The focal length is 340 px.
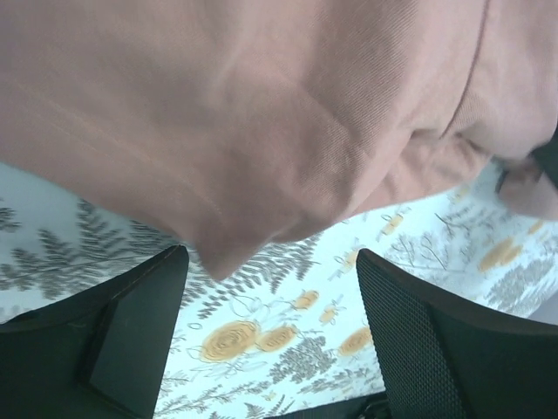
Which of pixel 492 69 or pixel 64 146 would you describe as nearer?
pixel 64 146

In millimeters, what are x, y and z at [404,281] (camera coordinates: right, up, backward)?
(39, -20, -102)

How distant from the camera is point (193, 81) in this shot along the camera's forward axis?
116 mm

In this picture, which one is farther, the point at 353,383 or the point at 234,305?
the point at 353,383

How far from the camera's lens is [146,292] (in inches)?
4.13

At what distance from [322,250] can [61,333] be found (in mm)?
161

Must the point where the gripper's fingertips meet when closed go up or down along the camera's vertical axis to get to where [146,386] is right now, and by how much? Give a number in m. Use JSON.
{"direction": "down", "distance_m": 0.036}

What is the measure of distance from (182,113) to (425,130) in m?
0.10

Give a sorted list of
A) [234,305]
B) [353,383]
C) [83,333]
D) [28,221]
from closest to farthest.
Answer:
1. [83,333]
2. [28,221]
3. [234,305]
4. [353,383]

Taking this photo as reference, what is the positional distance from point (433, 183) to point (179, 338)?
17.1cm

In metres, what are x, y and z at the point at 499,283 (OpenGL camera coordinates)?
(0.277, -0.086, -0.413)

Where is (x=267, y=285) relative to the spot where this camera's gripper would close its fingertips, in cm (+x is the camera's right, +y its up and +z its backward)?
(-0.2, -2.5, -5.4)

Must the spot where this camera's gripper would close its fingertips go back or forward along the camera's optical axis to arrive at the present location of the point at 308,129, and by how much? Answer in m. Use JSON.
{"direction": "back", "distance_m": 0.021}

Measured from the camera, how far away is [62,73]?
0.324 ft

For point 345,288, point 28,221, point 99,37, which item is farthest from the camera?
point 345,288

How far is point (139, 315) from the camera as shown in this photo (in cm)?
10.0

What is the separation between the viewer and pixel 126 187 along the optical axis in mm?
128

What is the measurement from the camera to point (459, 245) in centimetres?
29.6

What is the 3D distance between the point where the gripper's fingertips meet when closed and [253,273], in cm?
4.6

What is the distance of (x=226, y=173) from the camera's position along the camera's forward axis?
14.0 cm

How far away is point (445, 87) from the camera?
128 millimetres

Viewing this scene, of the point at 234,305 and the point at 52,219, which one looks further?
the point at 234,305

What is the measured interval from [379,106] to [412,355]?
8.0cm

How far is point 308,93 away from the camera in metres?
0.12

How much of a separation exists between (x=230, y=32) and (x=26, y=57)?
0.196 ft

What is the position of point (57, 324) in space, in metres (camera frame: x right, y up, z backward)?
(-0.041, -0.021, -0.065)

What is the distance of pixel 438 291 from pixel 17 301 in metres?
0.15
